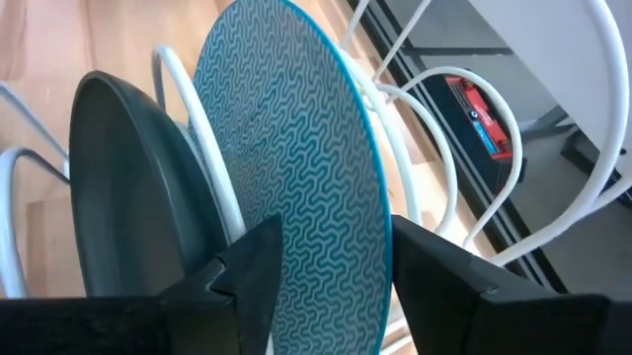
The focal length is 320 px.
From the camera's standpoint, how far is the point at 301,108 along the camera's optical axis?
0.339 feet

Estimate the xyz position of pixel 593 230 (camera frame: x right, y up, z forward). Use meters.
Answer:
(1.401, -0.276, 1.601)

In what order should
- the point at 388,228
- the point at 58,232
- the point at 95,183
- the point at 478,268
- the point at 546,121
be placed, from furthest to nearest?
the point at 546,121, the point at 58,232, the point at 95,183, the point at 388,228, the point at 478,268

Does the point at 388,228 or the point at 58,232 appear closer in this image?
the point at 388,228

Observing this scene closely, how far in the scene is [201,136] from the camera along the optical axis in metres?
0.10

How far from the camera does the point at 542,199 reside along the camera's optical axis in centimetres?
161.5

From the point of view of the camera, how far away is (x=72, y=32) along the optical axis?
337 millimetres

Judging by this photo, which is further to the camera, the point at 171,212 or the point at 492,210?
the point at 492,210

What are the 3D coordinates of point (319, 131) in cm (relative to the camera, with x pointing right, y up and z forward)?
(0.1, 1.3, 9.9)

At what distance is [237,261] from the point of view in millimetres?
71

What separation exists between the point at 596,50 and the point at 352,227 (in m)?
0.17

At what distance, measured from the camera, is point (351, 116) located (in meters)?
0.09

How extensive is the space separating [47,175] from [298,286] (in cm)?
26.7

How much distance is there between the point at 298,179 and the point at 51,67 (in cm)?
34.1

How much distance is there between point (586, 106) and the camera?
0.576 feet

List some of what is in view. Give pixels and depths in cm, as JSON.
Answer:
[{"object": "patterned teal round plate", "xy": [286, 169], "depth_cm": 10.9}]

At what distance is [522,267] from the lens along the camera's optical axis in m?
0.32

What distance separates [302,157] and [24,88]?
0.33 metres
